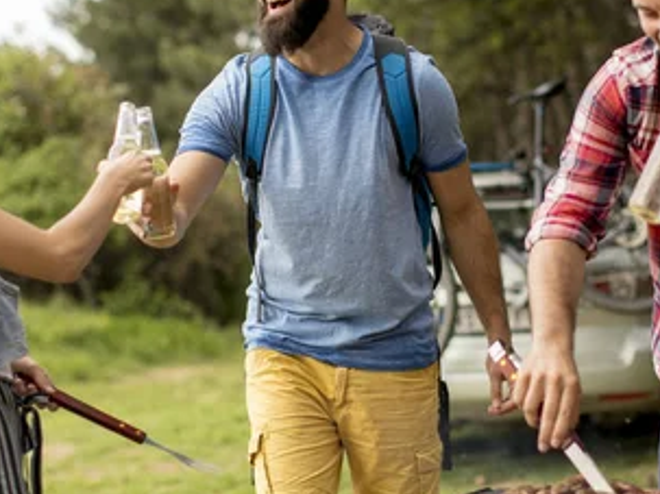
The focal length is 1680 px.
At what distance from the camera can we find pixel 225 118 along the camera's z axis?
470cm

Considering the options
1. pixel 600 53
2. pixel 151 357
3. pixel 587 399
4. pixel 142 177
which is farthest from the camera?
pixel 600 53

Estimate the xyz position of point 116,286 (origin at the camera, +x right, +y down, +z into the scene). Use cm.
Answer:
(-265, 49, 2099)

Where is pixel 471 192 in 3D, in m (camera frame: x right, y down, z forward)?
(0.41, -0.16, 4.82)

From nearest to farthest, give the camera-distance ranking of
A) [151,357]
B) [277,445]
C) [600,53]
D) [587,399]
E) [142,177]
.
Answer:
[142,177] → [277,445] → [587,399] → [151,357] → [600,53]

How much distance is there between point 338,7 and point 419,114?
414mm

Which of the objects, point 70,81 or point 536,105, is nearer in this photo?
point 536,105

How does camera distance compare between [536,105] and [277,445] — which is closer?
[277,445]

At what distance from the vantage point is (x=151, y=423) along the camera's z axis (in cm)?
1277

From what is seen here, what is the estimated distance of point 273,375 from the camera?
15.2ft

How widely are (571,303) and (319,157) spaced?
0.99 m

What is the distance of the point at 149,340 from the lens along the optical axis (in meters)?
18.1

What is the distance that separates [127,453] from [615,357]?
3.90 metres

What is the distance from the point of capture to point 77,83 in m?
21.7

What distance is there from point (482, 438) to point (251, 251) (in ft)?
20.8

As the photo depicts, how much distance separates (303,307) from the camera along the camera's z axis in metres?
4.63

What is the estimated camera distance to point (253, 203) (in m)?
4.80

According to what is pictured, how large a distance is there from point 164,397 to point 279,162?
1006cm

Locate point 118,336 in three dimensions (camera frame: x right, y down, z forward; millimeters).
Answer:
(-2241, 948, 17942)

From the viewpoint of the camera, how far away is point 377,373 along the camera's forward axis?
4624mm

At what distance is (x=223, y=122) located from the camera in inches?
185

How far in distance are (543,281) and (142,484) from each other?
674 cm
